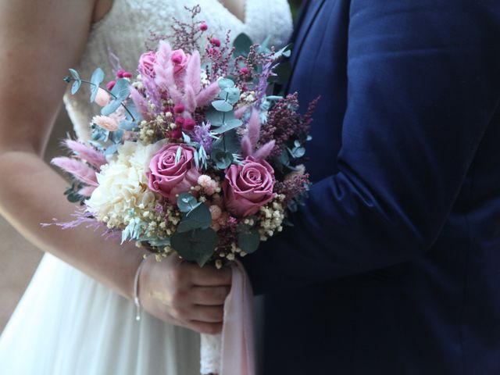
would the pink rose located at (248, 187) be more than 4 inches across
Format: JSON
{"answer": false}

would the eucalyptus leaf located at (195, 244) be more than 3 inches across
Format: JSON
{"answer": false}

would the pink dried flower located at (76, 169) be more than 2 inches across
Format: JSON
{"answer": false}

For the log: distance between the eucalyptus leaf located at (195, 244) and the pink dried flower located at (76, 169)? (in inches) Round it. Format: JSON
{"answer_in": 6}

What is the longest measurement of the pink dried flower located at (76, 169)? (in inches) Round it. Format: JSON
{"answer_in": 2}

